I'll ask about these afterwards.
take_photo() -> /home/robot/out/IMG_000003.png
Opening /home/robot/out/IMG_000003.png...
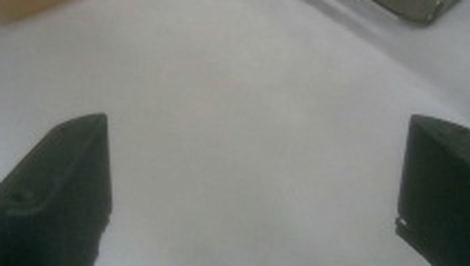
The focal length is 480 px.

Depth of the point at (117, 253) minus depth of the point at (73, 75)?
-51 mm
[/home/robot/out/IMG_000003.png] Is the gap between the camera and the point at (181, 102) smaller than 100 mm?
No
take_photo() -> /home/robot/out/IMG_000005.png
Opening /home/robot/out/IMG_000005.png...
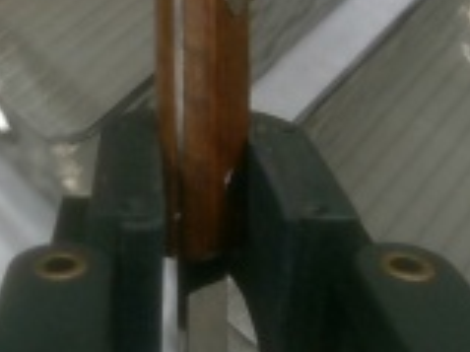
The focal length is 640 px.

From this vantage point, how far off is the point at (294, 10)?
267 mm
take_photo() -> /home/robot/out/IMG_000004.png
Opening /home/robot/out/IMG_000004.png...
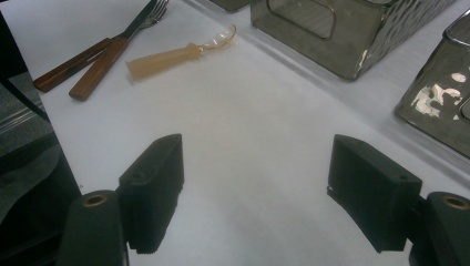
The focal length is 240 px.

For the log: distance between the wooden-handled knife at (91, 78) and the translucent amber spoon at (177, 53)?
95 mm
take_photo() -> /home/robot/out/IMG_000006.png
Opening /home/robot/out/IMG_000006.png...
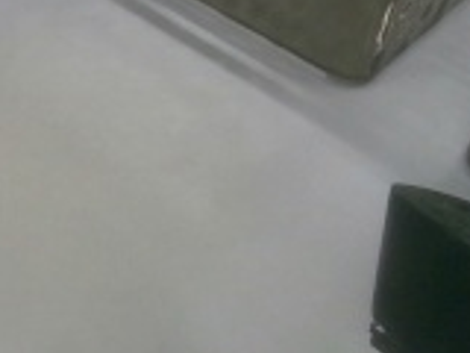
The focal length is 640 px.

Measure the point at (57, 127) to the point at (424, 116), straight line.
138 mm
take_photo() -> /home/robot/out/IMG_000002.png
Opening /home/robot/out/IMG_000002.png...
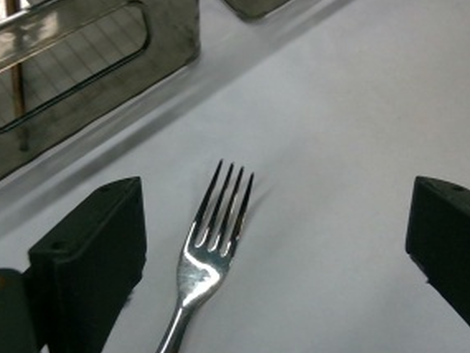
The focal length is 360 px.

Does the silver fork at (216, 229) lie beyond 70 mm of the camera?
Yes
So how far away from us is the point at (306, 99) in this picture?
205 mm
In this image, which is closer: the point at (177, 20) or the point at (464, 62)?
The point at (177, 20)
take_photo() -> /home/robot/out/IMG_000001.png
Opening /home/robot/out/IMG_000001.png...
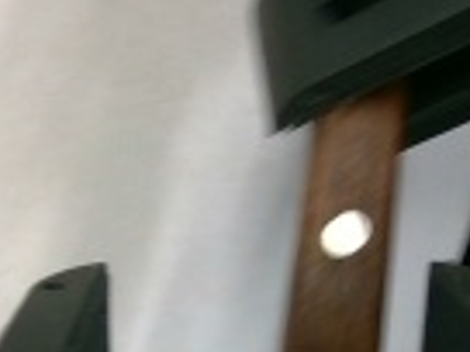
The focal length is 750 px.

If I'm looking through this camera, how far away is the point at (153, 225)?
174 mm
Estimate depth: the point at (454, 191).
192 mm
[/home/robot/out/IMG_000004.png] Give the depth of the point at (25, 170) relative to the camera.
289 mm
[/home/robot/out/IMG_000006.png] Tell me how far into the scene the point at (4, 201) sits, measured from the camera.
214 mm
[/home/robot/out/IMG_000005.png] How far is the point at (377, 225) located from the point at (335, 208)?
202 mm
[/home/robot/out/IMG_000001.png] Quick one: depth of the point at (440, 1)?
108 mm
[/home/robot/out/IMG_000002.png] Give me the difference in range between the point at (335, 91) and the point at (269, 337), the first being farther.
48 mm
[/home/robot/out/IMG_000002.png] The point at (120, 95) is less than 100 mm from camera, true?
No
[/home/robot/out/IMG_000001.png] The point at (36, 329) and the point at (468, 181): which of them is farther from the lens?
The point at (468, 181)
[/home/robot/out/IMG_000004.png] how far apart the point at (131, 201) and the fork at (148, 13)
326 mm
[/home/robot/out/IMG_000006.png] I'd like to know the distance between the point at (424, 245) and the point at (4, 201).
159 mm
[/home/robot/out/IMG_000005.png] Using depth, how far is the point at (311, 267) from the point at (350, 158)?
212 mm
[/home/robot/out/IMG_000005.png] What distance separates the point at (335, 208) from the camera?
74 mm
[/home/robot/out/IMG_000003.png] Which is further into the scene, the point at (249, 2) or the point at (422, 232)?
The point at (249, 2)
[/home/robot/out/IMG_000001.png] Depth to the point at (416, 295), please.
186 mm
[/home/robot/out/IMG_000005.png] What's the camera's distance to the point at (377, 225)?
271 mm
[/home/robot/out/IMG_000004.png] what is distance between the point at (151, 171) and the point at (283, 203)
126 mm
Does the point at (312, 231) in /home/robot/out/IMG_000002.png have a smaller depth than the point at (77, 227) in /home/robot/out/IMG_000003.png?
No
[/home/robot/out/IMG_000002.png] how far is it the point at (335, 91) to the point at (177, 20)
97 mm
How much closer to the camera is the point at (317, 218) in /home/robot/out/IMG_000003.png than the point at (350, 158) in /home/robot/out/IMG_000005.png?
92 mm
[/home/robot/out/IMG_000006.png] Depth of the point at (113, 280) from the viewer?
200 mm
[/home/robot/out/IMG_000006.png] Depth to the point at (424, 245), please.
95 mm
